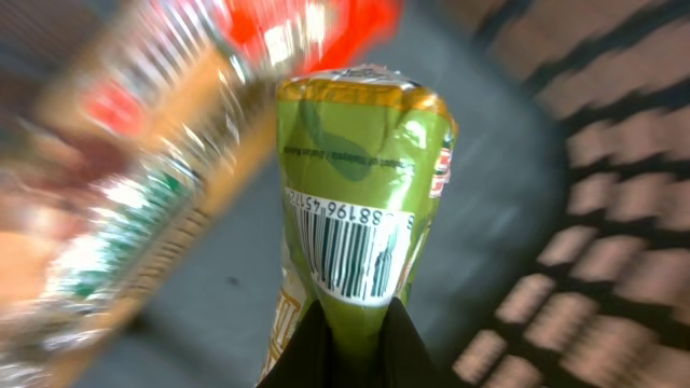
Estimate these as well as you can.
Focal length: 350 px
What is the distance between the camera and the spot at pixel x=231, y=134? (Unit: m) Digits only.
0.152
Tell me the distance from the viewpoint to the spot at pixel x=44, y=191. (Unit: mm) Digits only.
136
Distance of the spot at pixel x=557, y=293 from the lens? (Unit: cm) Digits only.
15.3
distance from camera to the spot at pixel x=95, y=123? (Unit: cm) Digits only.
13.7
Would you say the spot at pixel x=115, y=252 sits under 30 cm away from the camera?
Yep.
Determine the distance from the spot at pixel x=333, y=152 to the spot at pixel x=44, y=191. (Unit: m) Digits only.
0.136
